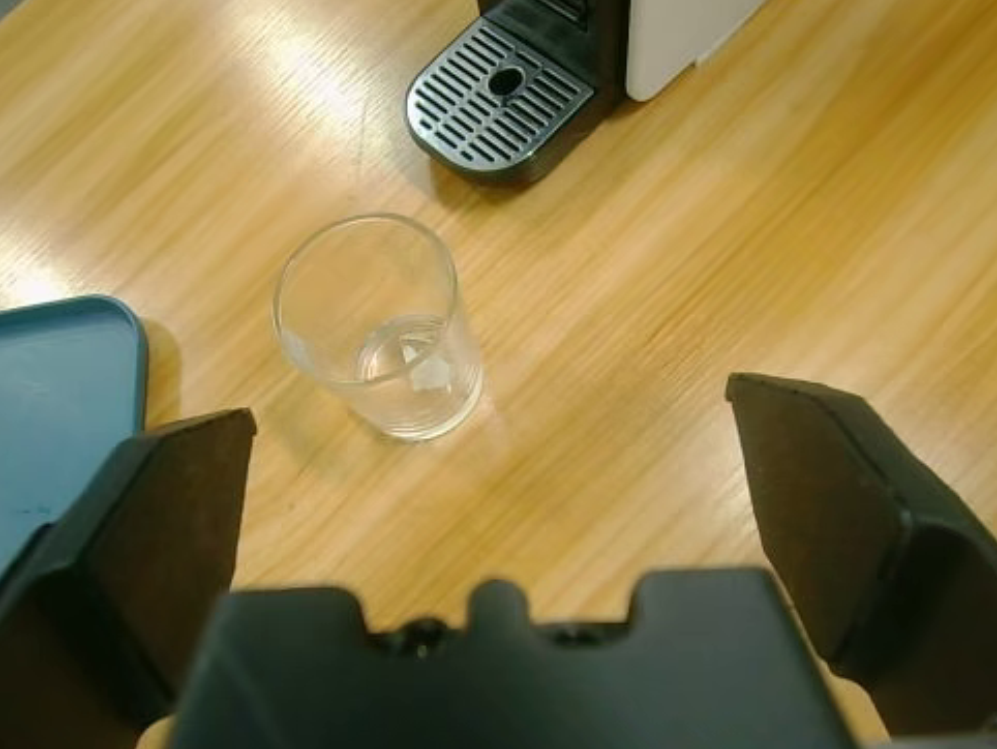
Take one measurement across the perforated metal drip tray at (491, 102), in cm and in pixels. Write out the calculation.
True size ≈ 7.7 cm
Edge pixels: (456, 167), (533, 47)
Size in pixels = √((533 − 456)² + (167 − 47)²) = 143 px
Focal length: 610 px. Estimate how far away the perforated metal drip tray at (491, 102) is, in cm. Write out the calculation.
Depth = focal length × true size ÷ size in pixels = 610 × 7.7 ÷ 143 = 32.8 cm
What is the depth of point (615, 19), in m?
0.273
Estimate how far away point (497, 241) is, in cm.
32.2
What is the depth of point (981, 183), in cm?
29.0
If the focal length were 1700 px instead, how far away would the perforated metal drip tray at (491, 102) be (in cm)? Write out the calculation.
Depth = focal length × true size ÷ size in pixels = 1700 × 7.7 ÷ 143 = 91.5 cm
